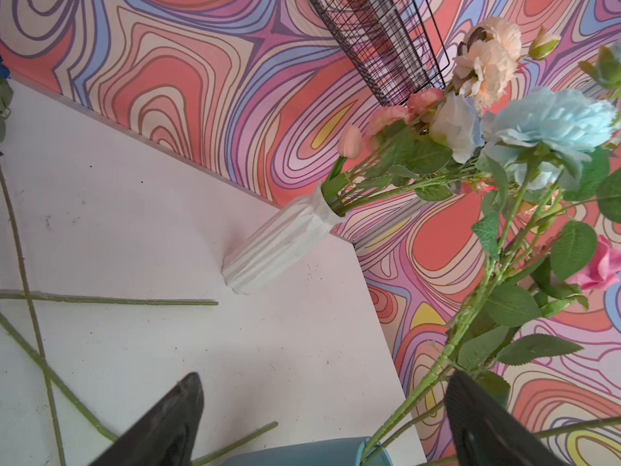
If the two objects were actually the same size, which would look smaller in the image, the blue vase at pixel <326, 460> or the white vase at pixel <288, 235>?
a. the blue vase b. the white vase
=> b
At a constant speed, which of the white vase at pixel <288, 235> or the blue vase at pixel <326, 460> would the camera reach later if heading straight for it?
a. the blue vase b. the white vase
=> b
